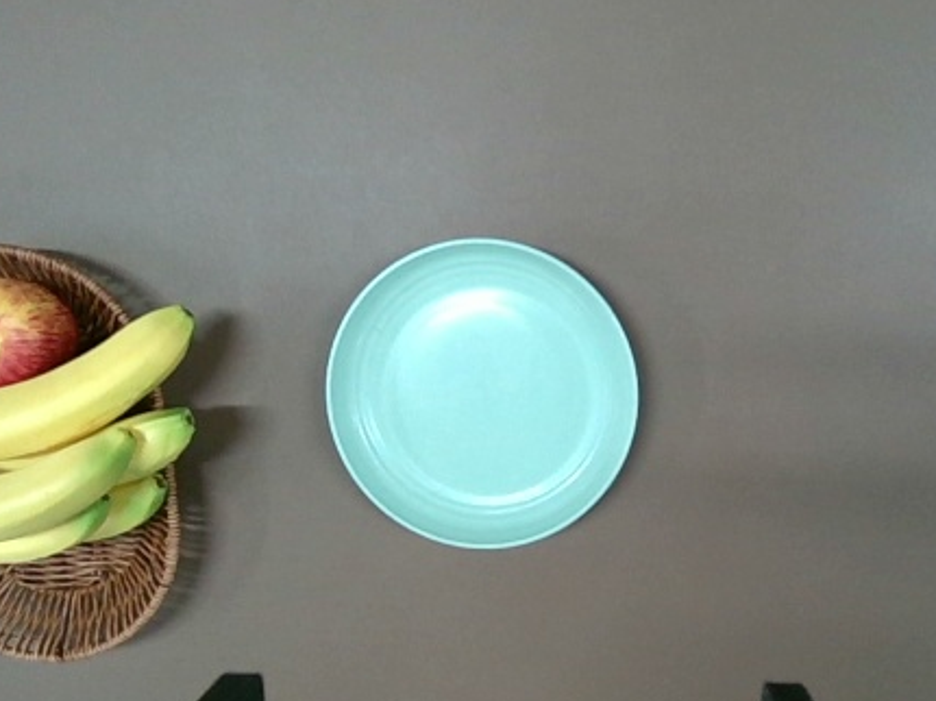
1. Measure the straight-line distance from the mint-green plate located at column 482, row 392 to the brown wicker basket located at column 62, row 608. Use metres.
approx. 0.335 m
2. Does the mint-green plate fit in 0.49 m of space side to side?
yes
